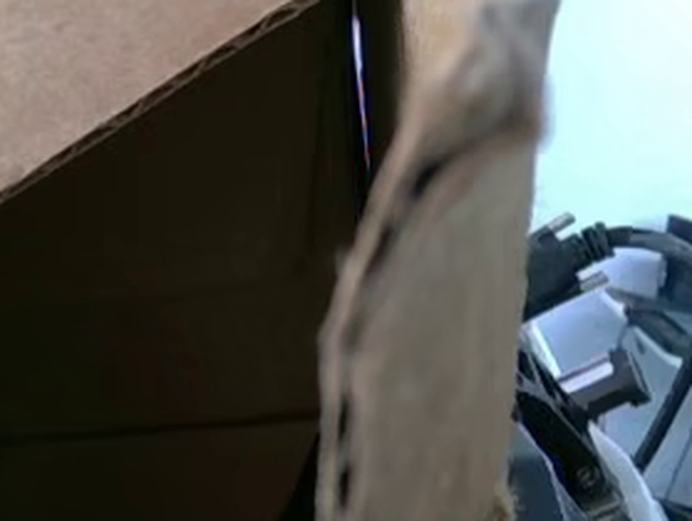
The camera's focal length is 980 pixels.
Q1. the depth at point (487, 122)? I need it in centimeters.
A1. The depth is 6 centimeters.

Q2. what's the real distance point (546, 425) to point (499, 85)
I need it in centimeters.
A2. 18 centimeters

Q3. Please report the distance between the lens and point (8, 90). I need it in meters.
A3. Looks like 0.06 meters.

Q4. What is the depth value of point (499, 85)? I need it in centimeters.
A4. That's 7 centimeters.

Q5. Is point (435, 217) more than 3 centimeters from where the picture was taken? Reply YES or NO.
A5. YES

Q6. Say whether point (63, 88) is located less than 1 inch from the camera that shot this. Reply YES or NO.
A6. NO

